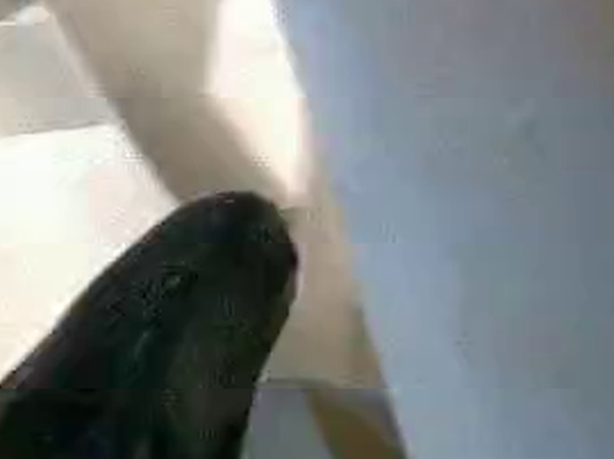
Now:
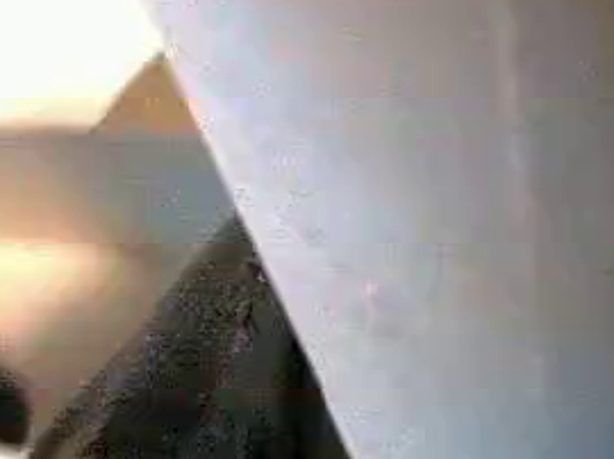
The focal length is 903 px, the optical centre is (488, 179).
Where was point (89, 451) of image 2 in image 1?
on the gripper
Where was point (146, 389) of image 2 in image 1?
on the gripper
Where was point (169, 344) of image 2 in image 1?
on the gripper
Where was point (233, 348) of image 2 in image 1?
on the gripper
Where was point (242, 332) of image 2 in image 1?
on the gripper
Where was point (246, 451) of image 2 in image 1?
on the gripper
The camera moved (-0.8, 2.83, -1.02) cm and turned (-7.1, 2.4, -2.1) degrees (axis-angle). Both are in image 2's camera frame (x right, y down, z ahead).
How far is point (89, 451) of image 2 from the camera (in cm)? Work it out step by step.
In image 1: it moves with the camera, so can't triangulate
Estimated depth ≈ 6.5 cm
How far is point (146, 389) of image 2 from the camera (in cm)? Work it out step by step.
In image 1: it moves with the camera, so can't triangulate
Estimated depth ≈ 7.0 cm
